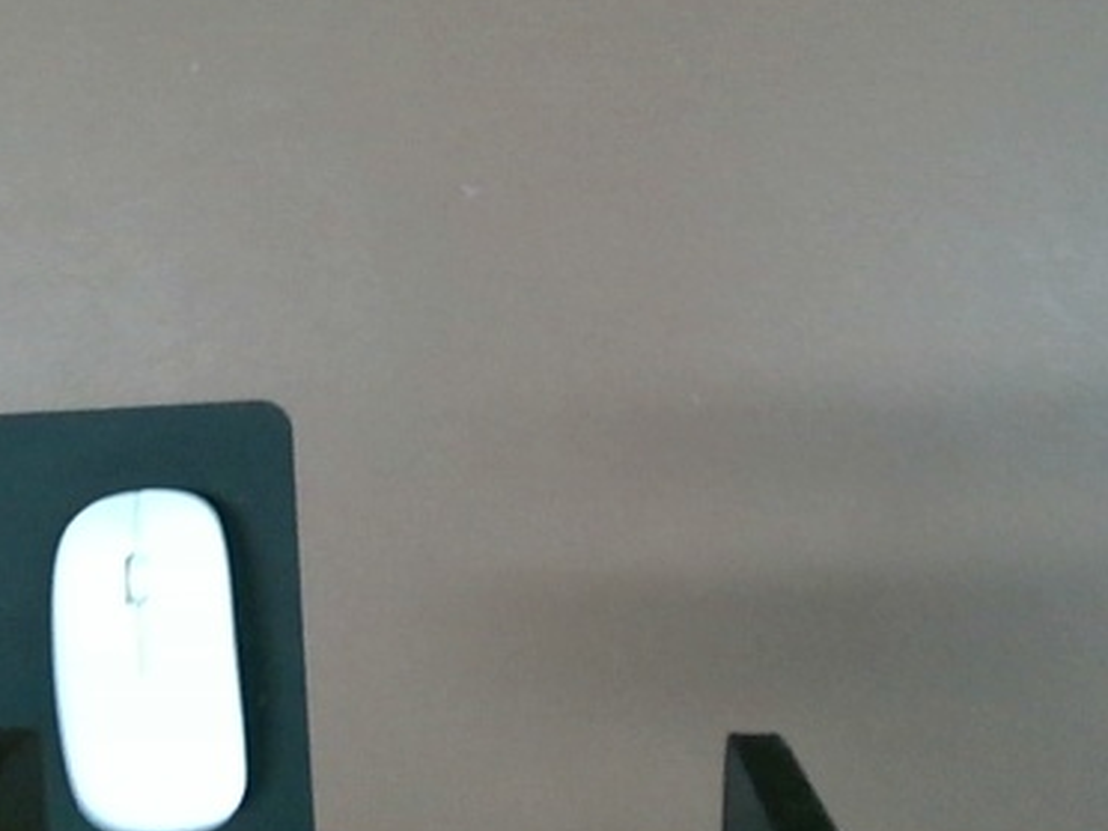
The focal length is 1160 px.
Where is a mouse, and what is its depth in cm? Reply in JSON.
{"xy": [147, 662], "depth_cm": 37.6}
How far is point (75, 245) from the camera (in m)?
0.389
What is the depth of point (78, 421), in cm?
38.8
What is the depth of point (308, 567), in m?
0.388
